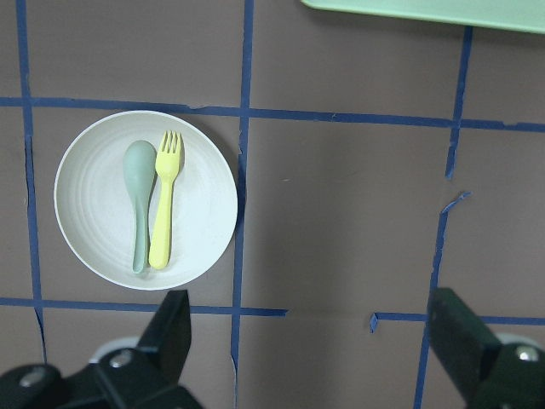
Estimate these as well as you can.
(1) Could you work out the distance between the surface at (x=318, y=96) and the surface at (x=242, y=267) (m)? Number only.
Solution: 0.216
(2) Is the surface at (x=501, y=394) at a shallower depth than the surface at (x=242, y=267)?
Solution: yes
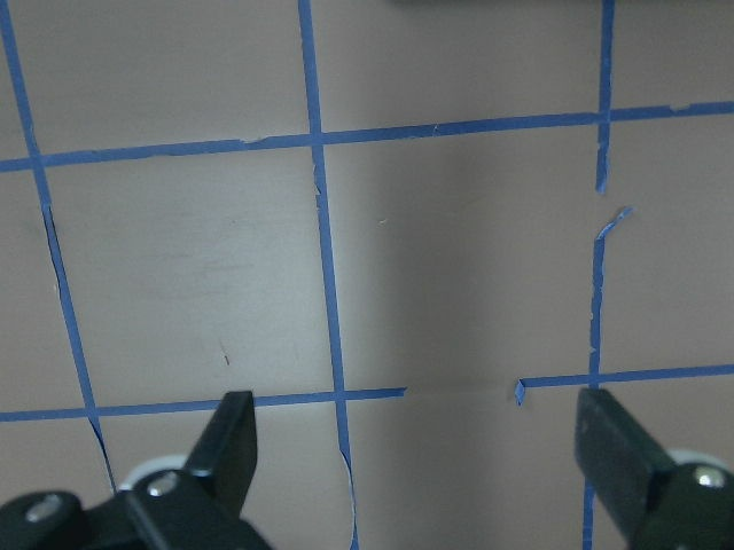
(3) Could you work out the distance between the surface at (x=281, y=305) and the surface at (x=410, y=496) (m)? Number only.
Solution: 0.233
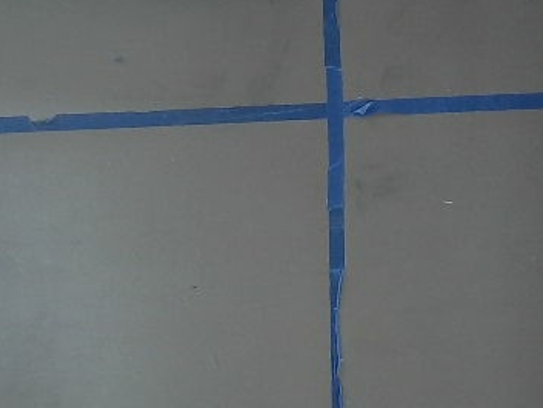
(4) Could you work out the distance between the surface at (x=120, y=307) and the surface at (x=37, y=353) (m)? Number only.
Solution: 0.064
